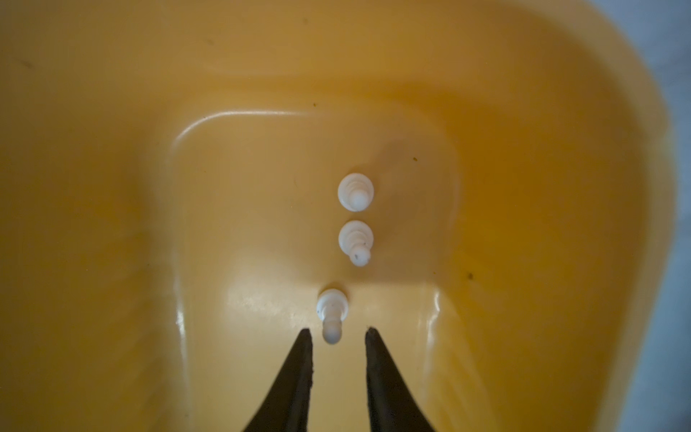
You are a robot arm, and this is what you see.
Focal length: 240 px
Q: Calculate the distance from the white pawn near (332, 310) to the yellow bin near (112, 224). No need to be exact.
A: 10 cm.
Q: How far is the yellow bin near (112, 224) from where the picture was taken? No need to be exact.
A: 9 cm.
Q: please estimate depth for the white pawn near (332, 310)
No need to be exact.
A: 12 cm.
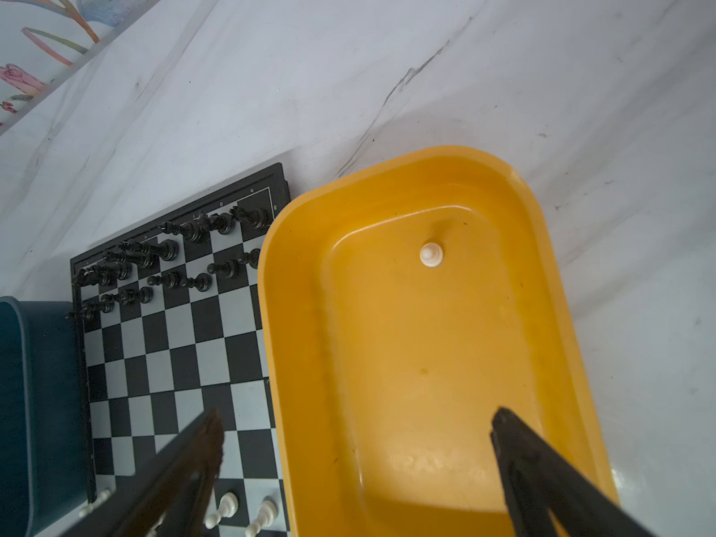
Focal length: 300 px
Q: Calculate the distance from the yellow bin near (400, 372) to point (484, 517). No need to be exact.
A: 10 cm.
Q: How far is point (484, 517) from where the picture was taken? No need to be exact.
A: 20 cm.
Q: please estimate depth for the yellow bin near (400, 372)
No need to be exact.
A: 22 cm.
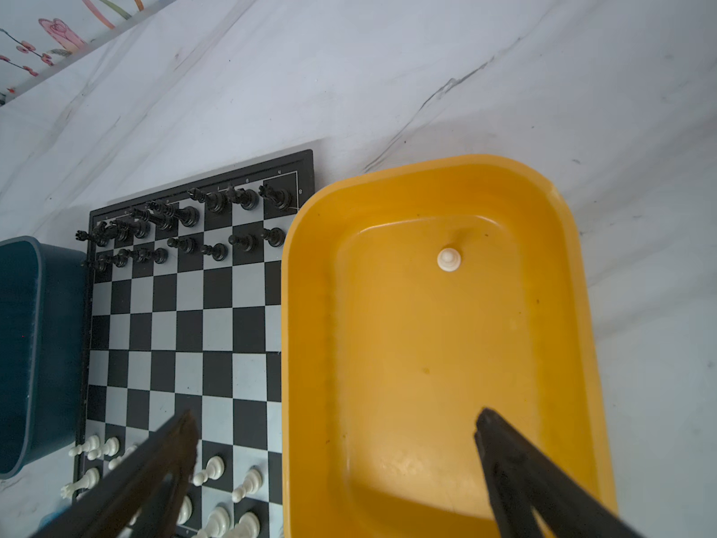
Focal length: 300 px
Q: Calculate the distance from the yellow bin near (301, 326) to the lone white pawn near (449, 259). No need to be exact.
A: 11 cm.
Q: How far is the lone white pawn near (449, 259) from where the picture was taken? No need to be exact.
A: 22 cm.
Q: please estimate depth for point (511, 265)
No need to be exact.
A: 21 cm.
